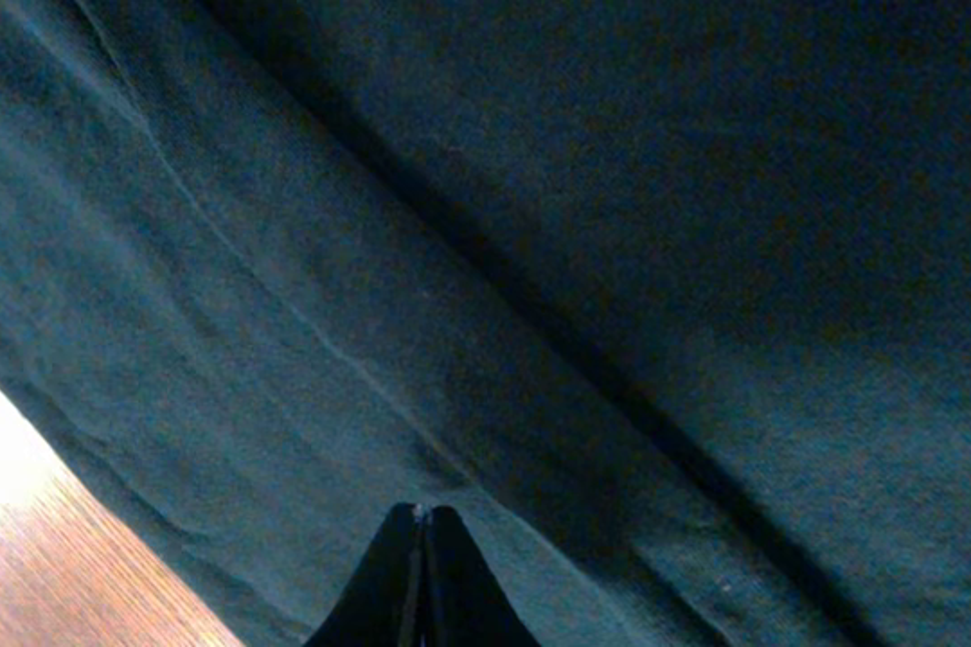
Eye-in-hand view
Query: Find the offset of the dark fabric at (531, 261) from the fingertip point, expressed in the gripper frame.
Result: 18mm right, 41mm up and 17mm forward
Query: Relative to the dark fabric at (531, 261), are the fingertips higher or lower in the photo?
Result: lower
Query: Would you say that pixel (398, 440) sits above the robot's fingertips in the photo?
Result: yes
